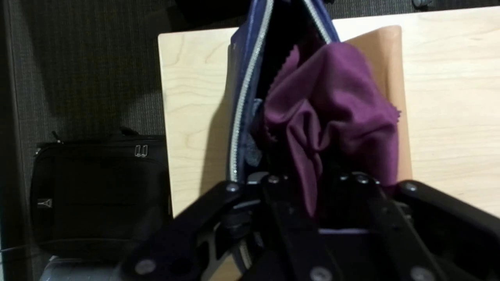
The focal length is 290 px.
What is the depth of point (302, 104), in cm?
12.7
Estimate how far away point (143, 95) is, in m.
1.018
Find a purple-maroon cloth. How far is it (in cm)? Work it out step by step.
Location: (327, 107)
Opposite edges: (289, 146), (381, 94)
Span in pixels = √((381 − 289)² + (146 − 94)²) = 106 px
Real span ≈ 4.4 cm
Depth = focal length × real span ÷ span in pixels = 290 × 4.4 ÷ 106 = 12.0 cm
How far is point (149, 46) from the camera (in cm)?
101.7
